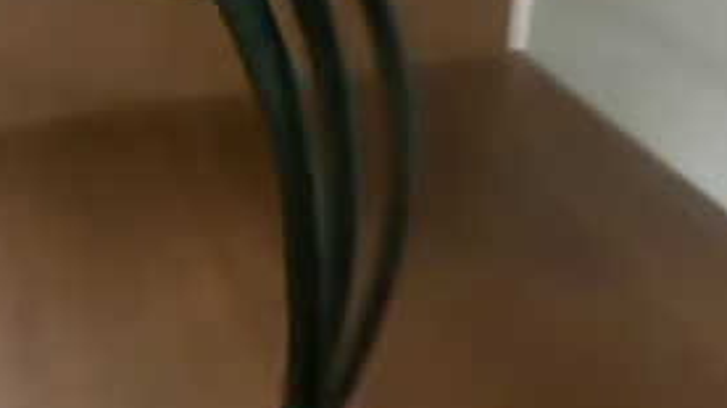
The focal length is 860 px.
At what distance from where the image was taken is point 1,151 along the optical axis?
906 millimetres

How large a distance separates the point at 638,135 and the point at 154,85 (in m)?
0.54

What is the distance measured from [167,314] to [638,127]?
21.28 inches

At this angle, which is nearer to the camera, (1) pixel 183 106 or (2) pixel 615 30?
(2) pixel 615 30

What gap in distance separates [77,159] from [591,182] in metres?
0.52

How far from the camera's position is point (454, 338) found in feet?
2.18

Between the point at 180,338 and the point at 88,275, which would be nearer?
the point at 180,338

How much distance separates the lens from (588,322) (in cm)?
67.7

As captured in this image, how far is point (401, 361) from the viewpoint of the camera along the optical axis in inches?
25.24

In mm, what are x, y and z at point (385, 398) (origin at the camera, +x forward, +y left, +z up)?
(610, -18, -139)

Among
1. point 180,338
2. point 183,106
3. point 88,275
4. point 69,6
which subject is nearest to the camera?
point 180,338

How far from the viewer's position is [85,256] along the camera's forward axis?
75.4 cm

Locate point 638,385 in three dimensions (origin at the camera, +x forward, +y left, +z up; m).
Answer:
(0.615, -0.205, -0.135)

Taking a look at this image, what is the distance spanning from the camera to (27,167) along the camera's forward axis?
0.88m

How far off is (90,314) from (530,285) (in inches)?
13.93

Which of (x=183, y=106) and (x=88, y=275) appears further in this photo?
(x=183, y=106)

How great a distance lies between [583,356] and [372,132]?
390 mm

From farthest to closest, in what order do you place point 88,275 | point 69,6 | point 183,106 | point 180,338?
point 183,106 → point 69,6 → point 88,275 → point 180,338

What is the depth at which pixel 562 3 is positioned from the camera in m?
1.02

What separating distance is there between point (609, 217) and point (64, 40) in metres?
0.59

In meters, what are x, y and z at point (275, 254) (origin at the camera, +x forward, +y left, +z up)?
(0.756, 0.074, -0.044)

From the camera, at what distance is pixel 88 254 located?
29.83 inches

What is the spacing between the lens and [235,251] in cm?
76.1
